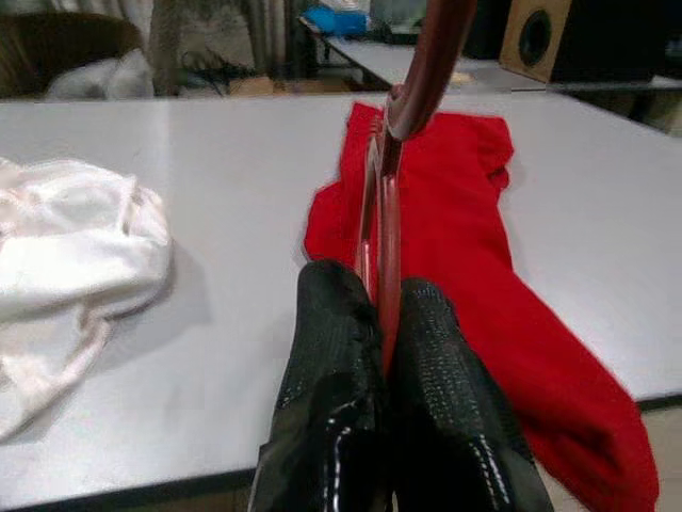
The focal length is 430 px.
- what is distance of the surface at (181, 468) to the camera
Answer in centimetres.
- Around 19.8 centimetres.
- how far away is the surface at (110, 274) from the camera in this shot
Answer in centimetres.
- I'd say 25.5 centimetres.
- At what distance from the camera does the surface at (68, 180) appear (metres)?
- I'd say 0.359 metres.
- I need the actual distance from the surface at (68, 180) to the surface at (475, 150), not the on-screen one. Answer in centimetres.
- Looks like 40.8 centimetres.
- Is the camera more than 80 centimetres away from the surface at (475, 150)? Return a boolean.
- False
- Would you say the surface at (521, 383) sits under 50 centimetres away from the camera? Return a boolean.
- True
